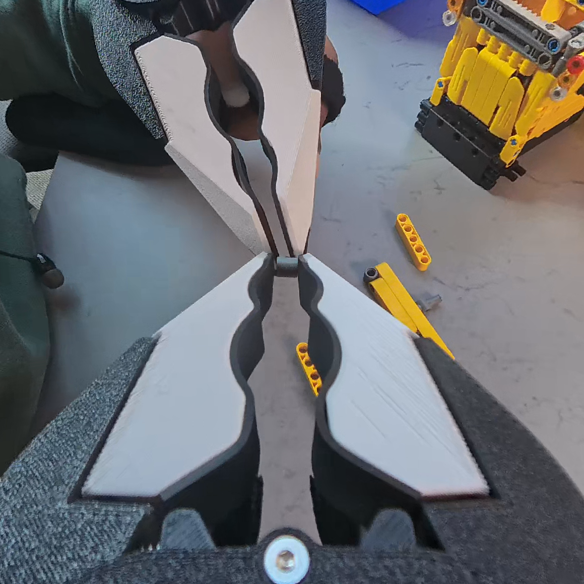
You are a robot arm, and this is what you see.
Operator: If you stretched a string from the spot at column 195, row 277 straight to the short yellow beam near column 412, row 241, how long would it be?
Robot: The distance is about 5.5 inches.
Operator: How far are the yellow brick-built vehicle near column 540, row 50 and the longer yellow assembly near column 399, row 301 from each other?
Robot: Somewhere around 5.7 inches.
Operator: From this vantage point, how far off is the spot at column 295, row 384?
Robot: It's roughly 8.7 inches from the lens.
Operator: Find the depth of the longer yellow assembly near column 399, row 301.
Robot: The depth is 9.3 inches.
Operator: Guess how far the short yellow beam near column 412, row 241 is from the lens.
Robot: 10.2 inches from the camera.
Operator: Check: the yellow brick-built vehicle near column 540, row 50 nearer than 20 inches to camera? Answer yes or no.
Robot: yes
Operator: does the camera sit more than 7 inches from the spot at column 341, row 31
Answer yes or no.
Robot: yes
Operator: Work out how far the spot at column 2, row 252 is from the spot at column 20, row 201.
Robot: My estimate is 2.0 inches.
